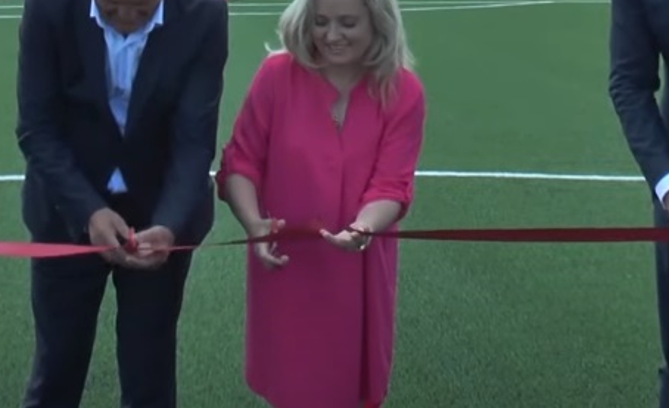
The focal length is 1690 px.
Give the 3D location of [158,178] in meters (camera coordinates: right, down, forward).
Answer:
(-0.49, -0.07, 4.74)

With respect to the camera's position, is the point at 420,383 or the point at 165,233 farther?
the point at 420,383

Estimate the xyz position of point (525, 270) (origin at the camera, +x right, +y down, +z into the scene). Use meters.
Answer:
(0.95, 0.33, 8.46)

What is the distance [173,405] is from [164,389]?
90mm

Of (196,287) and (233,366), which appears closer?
(233,366)

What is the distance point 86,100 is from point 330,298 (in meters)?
0.86

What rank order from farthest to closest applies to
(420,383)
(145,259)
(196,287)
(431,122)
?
(431,122) > (196,287) > (420,383) > (145,259)

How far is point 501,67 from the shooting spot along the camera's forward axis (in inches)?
748

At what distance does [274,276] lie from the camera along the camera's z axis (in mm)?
4606

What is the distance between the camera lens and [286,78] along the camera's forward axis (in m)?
4.66

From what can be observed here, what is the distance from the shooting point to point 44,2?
4.58m

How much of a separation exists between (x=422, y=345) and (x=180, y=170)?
2766 millimetres

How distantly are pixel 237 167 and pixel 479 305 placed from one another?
3.29m

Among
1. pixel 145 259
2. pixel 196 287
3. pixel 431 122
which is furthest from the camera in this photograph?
pixel 431 122

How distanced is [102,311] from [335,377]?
339 cm

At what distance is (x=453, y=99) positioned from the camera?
15.9 m

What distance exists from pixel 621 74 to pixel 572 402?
6.54ft

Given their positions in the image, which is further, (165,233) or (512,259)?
(512,259)

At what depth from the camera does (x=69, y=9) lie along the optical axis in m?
4.59

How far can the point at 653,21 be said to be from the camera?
15.4 feet

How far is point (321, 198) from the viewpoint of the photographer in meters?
4.62

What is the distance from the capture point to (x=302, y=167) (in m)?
4.64

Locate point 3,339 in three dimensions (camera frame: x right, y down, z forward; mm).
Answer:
(-1418, 581, 7256)
